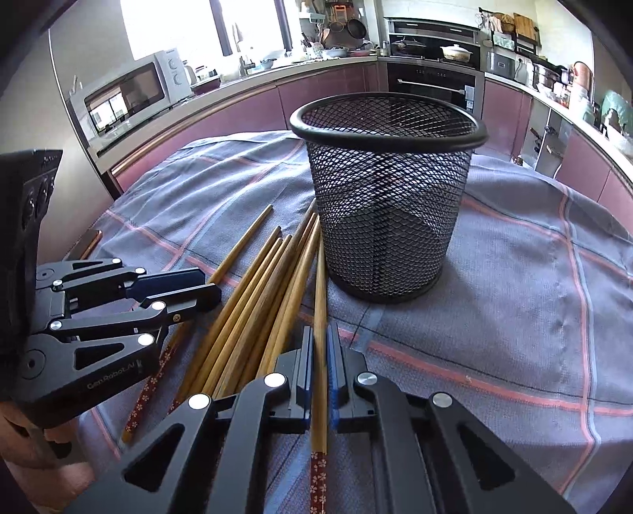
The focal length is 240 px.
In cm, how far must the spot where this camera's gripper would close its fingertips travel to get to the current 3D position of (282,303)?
3.1

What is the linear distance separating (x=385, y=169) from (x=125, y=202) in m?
0.41

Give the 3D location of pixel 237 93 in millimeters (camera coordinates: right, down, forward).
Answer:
(-277, -623, 630)

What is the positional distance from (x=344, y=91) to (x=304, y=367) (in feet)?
5.47

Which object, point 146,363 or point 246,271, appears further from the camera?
point 246,271

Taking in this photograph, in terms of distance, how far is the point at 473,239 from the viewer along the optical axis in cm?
15.5

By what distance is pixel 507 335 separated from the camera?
10.7cm

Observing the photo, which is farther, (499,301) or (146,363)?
(499,301)

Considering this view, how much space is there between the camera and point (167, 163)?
34.7cm

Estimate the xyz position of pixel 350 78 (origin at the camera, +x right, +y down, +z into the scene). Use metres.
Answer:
(0.217, -1.306, 1.226)

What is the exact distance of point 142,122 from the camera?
54.2 cm

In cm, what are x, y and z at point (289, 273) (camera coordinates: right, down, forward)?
(-1.9, -0.1, 15.5)

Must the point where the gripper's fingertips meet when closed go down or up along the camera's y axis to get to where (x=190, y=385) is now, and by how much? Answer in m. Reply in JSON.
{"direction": "down", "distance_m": 0.029}

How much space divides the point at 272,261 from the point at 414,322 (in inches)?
3.84

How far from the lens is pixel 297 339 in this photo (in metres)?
0.13

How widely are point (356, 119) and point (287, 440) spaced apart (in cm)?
17.8

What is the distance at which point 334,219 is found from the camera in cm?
11.1

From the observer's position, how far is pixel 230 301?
0.15m

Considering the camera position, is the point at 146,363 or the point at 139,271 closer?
the point at 146,363

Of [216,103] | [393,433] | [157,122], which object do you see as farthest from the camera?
[216,103]

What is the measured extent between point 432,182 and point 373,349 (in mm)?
85

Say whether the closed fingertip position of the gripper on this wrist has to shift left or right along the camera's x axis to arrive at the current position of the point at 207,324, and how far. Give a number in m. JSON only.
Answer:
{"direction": "left", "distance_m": 0.073}

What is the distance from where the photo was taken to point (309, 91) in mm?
948

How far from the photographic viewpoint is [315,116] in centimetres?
10.8

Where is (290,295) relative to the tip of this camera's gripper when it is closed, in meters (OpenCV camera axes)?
(-0.017, -0.024, 0.012)

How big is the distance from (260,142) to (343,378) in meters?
0.34

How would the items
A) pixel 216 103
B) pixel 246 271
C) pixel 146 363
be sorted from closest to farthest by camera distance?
pixel 146 363, pixel 246 271, pixel 216 103
